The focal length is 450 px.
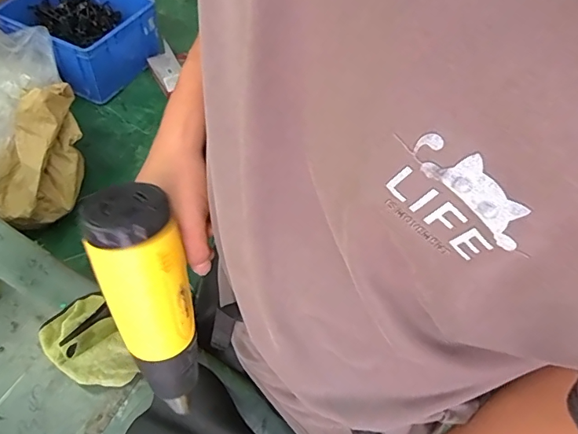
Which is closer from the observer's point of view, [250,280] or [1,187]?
[250,280]

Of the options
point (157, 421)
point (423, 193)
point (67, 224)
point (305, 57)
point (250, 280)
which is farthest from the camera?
point (67, 224)

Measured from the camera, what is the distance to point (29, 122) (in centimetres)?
137.2

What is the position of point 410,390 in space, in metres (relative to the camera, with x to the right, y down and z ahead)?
(0.094, 0.138, 0.368)

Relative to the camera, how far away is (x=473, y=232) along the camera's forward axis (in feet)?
0.583

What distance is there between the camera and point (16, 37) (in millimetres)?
1738

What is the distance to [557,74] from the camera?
14.0cm

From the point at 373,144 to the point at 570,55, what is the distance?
6.5 centimetres

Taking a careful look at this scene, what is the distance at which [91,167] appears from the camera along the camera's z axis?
5.632ft

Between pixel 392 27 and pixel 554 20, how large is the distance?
4.6 cm

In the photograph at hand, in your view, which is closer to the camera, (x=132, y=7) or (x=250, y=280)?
(x=250, y=280)

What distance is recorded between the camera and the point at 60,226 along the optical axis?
61.74 inches

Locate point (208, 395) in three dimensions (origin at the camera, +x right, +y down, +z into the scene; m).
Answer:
(-0.104, 0.227, 0.557)

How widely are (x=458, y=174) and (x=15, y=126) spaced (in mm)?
1557

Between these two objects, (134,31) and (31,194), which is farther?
(134,31)

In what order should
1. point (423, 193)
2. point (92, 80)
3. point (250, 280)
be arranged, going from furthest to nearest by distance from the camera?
point (92, 80)
point (250, 280)
point (423, 193)

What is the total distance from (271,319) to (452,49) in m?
0.241

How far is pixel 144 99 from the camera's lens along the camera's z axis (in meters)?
1.986

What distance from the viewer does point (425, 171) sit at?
0.173 m

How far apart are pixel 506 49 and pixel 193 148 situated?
0.919ft

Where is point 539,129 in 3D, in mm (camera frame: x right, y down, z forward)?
(75, -26, 148)

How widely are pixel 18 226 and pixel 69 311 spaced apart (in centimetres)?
100.8

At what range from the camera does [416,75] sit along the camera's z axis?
0.158 metres
